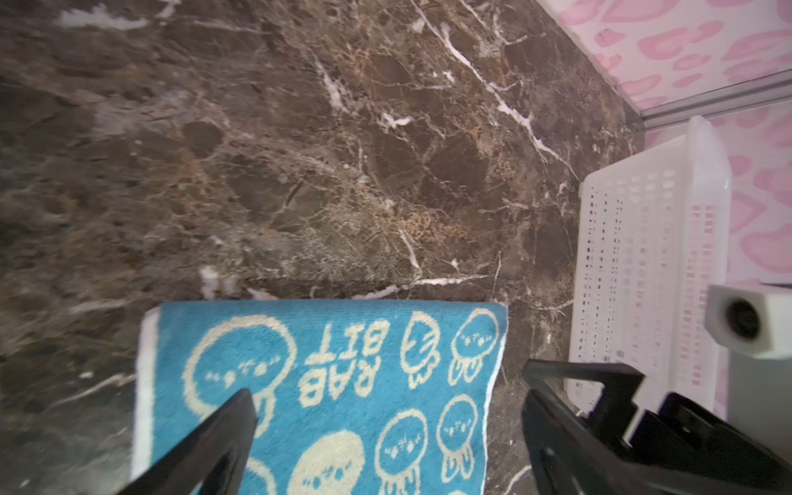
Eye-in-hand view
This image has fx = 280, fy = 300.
the white basket at (653, 236) camera range (cm) = 28.2
jaw tips to the blue towel at (369, 378) forward along the approach axis (cm) = 6.8
the white basket at (653, 236) horizontal side vs hand = right
